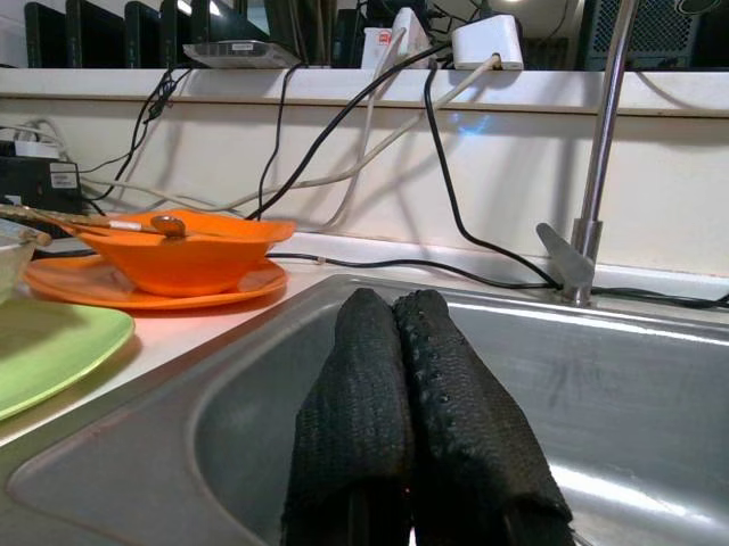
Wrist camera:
I need to know which of the surface at column 457, row 273 and the surface at column 375, row 330 is farther from the camera. surface at column 457, row 273
Please tell me the depth of the surface at column 314, row 197 as seen from the camera. Answer in cm. Roughly is fine. Number only. 62
What distance separates the surface at column 230, row 132 from the camera in cm? Roughly is fine. Number only. 64
